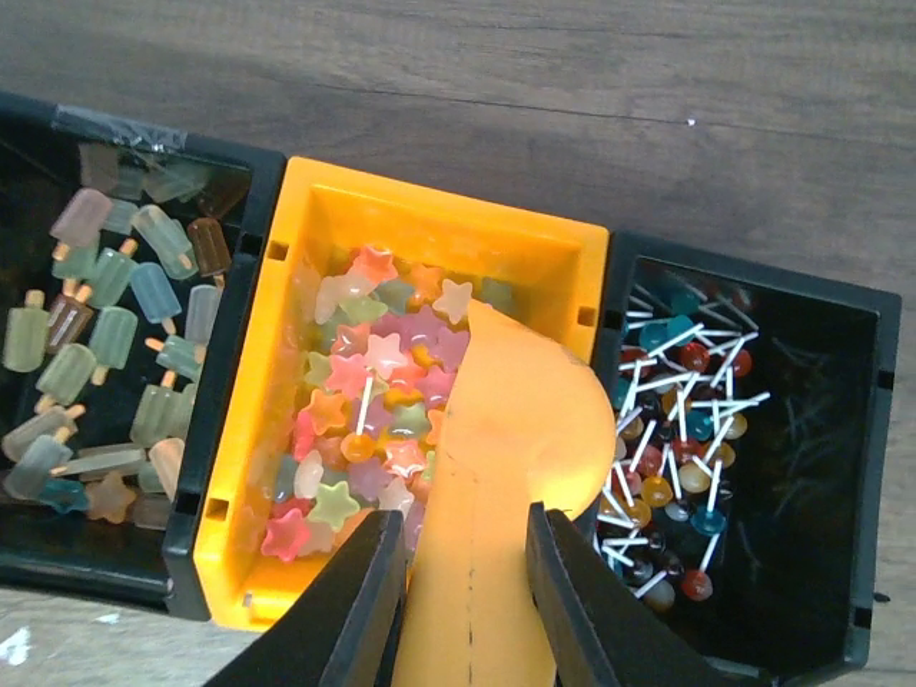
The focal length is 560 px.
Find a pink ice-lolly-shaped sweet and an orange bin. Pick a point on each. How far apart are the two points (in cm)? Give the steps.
Pink ice-lolly-shaped sweet: pixel (80, 221), depth ≈ 24.0 cm
Orange bin: pixel (335, 211), depth ≈ 20.5 cm
Gap in the image plane ≈ 11.9 cm
Depth gap = 24.0 − 20.5 = 3.5 cm
Straight-line distance = √(gap in the image plane² + depth gap²) = √(11.9² + 3.5²) = 12.4 cm
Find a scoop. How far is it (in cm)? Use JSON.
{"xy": [525, 437], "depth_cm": 13.0}
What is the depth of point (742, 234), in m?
0.30
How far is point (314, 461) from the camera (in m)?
0.23
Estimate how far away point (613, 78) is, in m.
0.30
